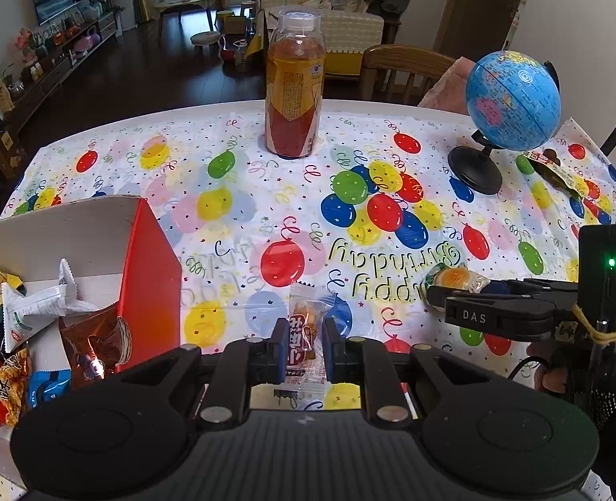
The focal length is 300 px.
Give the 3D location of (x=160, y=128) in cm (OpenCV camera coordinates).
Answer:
(-22.6, -18.8, 39.7)

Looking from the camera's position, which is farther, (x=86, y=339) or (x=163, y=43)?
(x=163, y=43)

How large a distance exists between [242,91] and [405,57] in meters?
1.450

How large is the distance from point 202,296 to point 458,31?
2.253 metres

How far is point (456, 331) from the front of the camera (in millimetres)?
267

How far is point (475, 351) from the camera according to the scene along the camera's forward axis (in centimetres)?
25.7

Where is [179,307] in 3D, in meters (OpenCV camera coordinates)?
(-0.119, 0.052, 0.257)

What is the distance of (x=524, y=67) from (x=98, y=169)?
1.880 ft

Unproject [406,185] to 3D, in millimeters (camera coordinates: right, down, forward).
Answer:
(127, -84, 367)

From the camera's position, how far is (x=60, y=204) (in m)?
0.181

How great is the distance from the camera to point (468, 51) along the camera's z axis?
1.630m

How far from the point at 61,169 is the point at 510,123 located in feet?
2.079

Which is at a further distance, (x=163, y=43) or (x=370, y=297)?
(x=163, y=43)

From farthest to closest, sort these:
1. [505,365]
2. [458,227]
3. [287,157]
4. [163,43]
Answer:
1. [163,43]
2. [287,157]
3. [458,227]
4. [505,365]

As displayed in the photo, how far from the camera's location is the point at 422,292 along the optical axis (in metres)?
0.289

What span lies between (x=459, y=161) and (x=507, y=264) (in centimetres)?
17.0

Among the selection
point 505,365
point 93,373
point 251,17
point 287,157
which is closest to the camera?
point 93,373

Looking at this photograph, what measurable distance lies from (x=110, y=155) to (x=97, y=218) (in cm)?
23.6

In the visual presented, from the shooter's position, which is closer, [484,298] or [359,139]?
[484,298]

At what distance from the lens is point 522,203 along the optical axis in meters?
0.379

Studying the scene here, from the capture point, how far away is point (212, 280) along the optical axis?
27.7cm

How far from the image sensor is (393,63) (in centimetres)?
64.5

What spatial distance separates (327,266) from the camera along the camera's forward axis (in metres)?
0.295
